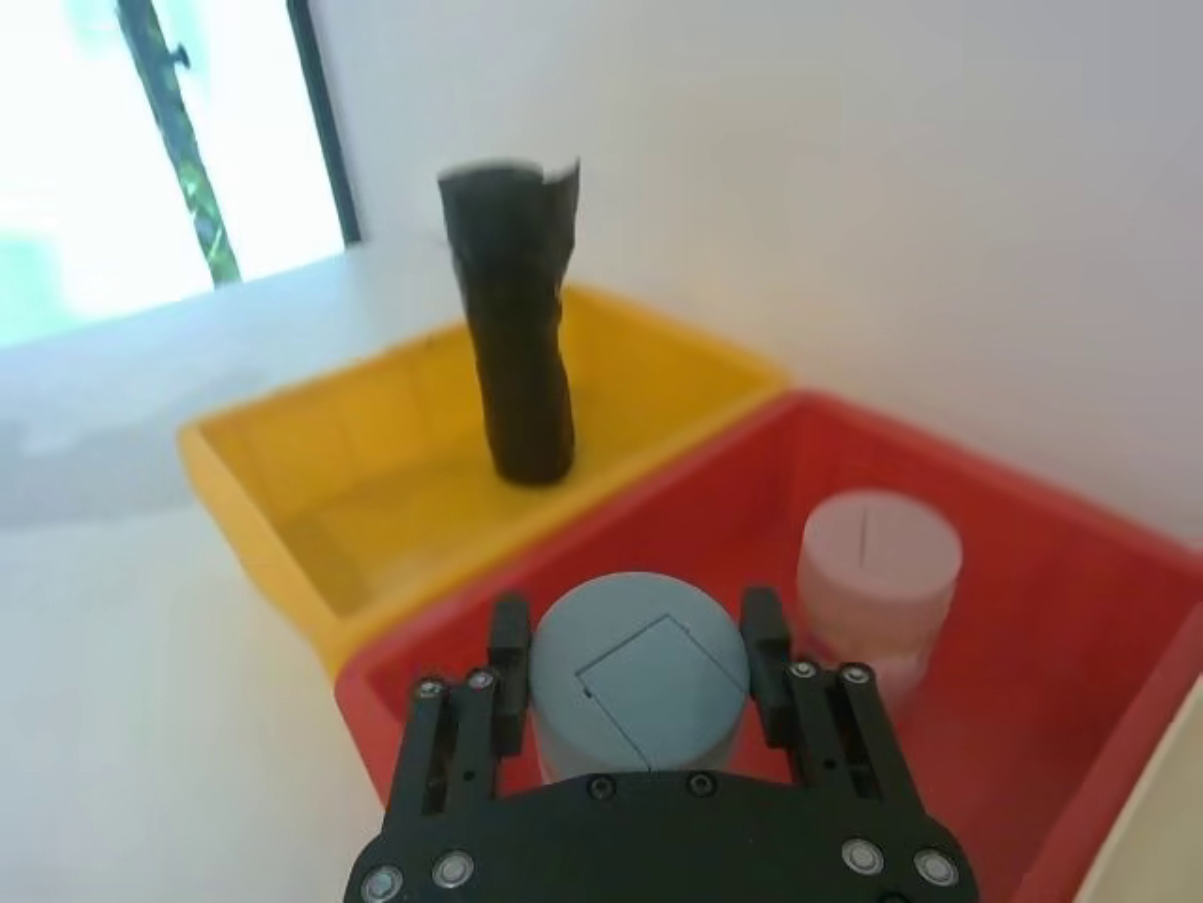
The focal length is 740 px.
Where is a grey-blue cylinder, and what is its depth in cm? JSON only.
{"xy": [630, 687], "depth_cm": 14.8}
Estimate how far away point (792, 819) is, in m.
0.11
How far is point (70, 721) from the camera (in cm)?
30.2
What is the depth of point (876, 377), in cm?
39.9
